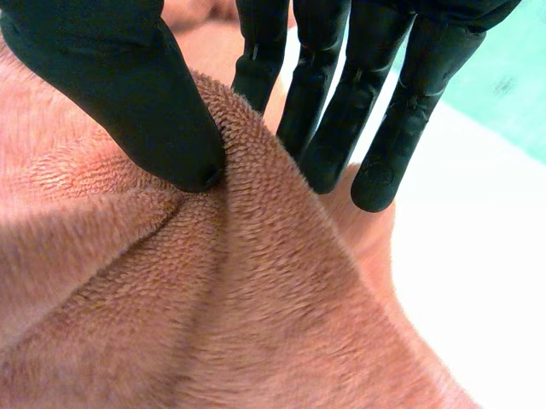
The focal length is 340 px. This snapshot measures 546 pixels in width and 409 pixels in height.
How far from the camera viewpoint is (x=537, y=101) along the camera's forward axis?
51.6 cm

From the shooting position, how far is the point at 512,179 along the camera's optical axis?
41.2 centimetres

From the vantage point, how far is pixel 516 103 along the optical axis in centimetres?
53.2

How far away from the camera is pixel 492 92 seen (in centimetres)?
54.5

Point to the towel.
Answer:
[213, 315]

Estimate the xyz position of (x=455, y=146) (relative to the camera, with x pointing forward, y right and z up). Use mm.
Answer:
(419, 233, 70)

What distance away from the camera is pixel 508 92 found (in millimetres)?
534

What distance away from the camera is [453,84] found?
57.4 centimetres

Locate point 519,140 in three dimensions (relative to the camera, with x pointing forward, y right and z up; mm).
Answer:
(545, 409, 101)

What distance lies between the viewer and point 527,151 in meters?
0.544

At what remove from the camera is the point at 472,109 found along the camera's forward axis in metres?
0.571
